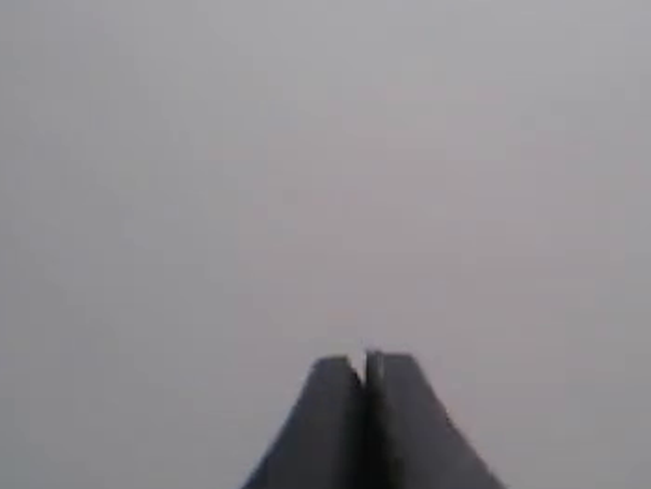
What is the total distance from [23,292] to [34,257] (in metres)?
0.023

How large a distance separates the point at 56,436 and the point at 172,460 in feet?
0.239

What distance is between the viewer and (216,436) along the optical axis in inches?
23.85

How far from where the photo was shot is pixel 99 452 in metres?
0.594

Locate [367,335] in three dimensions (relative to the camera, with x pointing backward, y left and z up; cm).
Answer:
(-61.8, -2.8, -6.1)

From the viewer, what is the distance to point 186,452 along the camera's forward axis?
1.975 ft

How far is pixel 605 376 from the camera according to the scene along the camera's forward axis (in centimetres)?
64.1

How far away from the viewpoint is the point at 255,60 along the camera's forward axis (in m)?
0.620

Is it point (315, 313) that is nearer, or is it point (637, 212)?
point (315, 313)

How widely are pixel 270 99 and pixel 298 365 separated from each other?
18.0 centimetres

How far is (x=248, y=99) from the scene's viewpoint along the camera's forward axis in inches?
24.39

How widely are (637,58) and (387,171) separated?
21.2cm

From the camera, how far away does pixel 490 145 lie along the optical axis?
649mm

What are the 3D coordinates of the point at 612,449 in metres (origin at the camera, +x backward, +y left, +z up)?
(-0.636, -0.197, -0.139)

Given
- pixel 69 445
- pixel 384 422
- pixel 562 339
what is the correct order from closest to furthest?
pixel 384 422 → pixel 69 445 → pixel 562 339

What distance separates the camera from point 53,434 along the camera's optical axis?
0.591 m

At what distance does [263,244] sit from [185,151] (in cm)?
8.1

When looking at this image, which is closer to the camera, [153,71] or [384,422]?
[384,422]

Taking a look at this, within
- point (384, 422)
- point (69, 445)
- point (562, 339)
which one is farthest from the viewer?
point (562, 339)

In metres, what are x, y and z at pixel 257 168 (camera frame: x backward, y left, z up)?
(-0.619, 0.046, 0.052)

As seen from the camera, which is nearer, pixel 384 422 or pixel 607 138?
pixel 384 422

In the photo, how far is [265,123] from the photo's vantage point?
62.1cm

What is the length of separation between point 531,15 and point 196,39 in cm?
24.3
